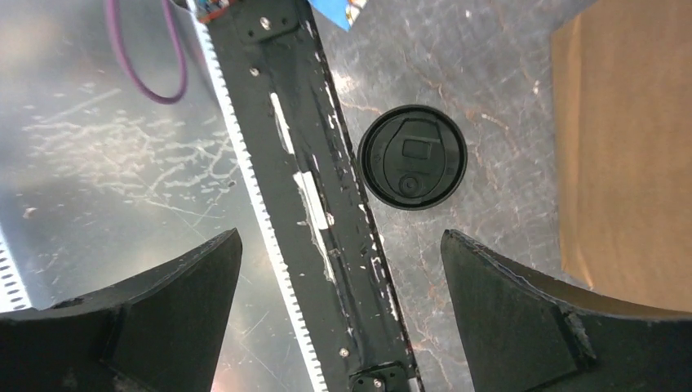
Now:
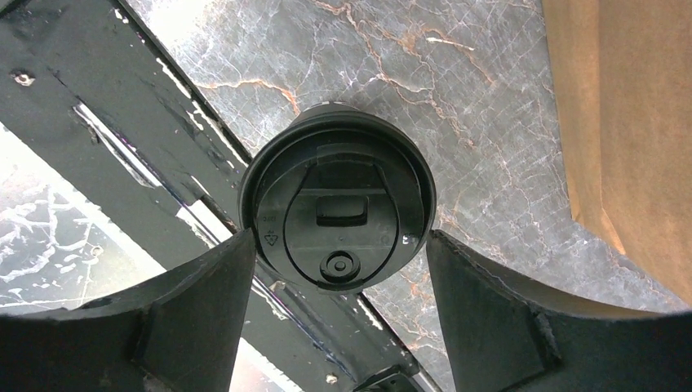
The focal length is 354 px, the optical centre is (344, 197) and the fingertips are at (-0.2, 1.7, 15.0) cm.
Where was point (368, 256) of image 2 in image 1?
[426, 180]
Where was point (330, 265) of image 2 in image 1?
[404, 183]
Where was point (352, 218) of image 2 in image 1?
[420, 156]
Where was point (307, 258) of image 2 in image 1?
[393, 174]
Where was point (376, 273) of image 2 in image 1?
[425, 197]
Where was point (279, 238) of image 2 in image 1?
[381, 159]
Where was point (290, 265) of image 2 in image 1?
[384, 177]
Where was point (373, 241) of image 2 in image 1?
[430, 170]
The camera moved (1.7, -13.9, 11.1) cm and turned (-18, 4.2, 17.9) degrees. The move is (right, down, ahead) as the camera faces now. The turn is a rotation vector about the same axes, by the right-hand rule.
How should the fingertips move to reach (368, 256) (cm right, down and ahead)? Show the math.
In image 1: (426, 180)
Lens distortion: small
Without the rotation = (426, 180) rotated by (18, -4.2, -17.9) degrees = (377, 43)
Disparity in y = 43 - 256 = -213 px
Pixels from centre = 43 - 197 = -154 px
Depth = (focal length * move down - pixels from centre * move ahead) / disparity = (354 * (-13.9) - (-154) * 11.1) / (-213) = (-4920.6 - (-1709.4)) / (-213) = -3211.2 / (-213) = 15.1 cm
Right of the camera = (x - centre x) * depth / focal length = (368 - 344) * 15.1 / 354 = 1.0 cm
Down from the camera = (y - centre y) * depth / focal length = (256 - 197) * 15.1 / 354 = 2.5 cm
From the fingertips = (right, down, depth) - fingertips = (1.0, 2.5, 15.1) - (-0.2, 1.7, 15.0) = (1.2, 0.8, 0.1) cm
Is that point where the fingertips would close? yes
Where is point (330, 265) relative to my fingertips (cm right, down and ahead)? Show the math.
In image 1: (404, 183)
Lens distortion: small
Without the rotation = (404, 183) rotated by (18, -4.2, -17.9) degrees = (355, 53)
Disparity in y = 53 - 265 = -212 px
Pixels from centre = 53 - 197 = -144 px
Depth = (focal length * move down - pixels from centre * move ahead) / disparity = (354 * (-13.9) - (-144) * 11.1) / (-212) = (-4920.6 - (-1598.4)) / (-212) = -3322.2 / (-212) = 15.7 cm
Right of the camera = (x - centre x) * depth / focal length = (330 - 344) * 15.7 / 354 = -0.6 cm
Down from the camera = (y - centre y) * depth / focal length = (265 - 197) * 15.7 / 354 = 3.0 cm
From the fingertips = (right, down, depth) - fingertips = (-0.6, 3.0, 15.7) - (-0.2, 1.7, 15.0) = (-0.4, 1.3, 0.7) cm
Is that point where the fingertips would close? maybe
